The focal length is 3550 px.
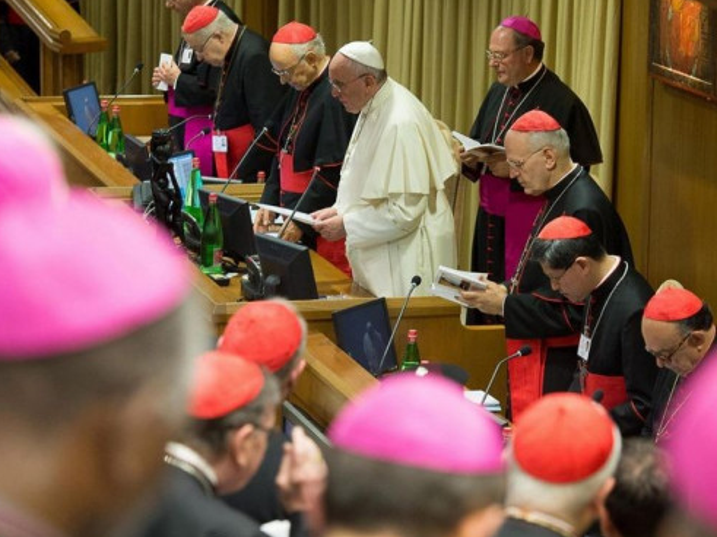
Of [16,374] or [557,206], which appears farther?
[557,206]

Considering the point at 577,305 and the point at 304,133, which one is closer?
the point at 577,305

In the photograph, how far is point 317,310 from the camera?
11.6 metres

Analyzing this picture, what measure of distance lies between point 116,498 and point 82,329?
109 millimetres

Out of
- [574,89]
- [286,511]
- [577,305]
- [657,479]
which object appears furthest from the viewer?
[574,89]

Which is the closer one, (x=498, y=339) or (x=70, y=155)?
(x=498, y=339)

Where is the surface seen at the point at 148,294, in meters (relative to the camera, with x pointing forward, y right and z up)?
(2.16, -0.13, -0.02)

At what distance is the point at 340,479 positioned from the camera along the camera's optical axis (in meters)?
3.08

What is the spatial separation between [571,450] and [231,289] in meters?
7.62

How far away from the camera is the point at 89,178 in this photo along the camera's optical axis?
55.2 ft

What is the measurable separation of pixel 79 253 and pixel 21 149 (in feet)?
2.99

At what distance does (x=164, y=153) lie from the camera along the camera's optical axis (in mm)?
14273

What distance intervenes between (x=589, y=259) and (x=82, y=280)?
9.02 m

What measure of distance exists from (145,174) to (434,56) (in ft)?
10.9

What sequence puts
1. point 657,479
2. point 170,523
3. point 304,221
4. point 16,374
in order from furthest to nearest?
point 304,221 → point 657,479 → point 170,523 → point 16,374

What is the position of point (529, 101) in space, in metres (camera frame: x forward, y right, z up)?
(15.24, 0.73, 0.72)

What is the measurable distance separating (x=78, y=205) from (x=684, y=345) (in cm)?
789

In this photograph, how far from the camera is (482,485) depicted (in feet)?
10.3

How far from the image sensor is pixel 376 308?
11531 millimetres

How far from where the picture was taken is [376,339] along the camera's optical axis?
11.5 metres

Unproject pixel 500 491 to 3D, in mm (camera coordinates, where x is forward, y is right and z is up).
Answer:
(3306, 132, -208)

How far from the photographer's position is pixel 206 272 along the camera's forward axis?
44.5 feet

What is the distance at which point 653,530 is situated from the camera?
17.6 ft
